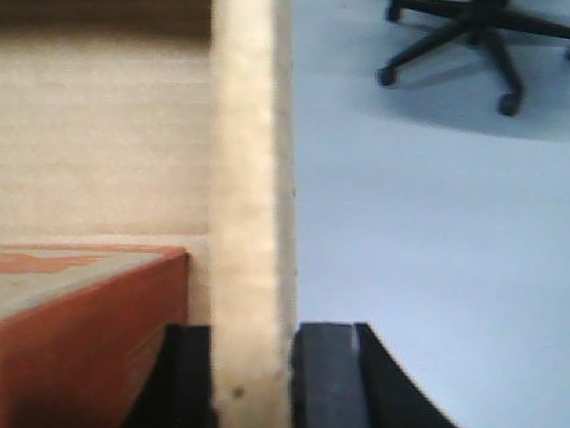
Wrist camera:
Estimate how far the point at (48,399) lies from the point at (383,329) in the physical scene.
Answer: roughly 104 centimetres
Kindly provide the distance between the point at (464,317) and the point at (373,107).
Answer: roughly 56 centimetres
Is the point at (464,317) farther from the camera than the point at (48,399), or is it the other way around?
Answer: the point at (464,317)
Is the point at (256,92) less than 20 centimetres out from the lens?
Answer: yes
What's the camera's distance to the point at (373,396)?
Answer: roughly 9 centimetres
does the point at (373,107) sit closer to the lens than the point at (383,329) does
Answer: no
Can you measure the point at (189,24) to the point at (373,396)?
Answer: roughly 20 centimetres
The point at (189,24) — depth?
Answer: roughly 26 centimetres
